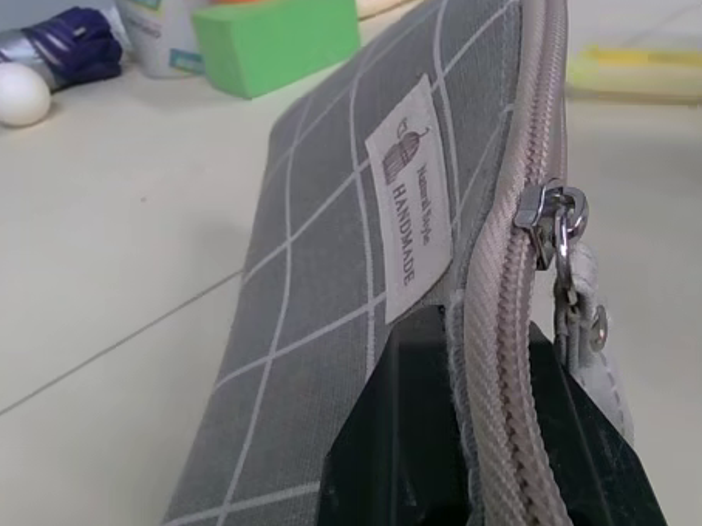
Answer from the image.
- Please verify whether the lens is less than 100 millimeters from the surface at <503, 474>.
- Yes
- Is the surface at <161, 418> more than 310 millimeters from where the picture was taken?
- No
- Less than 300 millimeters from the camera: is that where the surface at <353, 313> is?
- Yes
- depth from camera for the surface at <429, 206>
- It's 126 millimeters away.
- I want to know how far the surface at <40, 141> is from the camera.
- Close to 408 millimeters.
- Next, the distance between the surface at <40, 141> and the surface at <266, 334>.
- 312 millimeters
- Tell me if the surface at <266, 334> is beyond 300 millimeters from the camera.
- No
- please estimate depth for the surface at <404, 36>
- 175 millimeters from the camera.
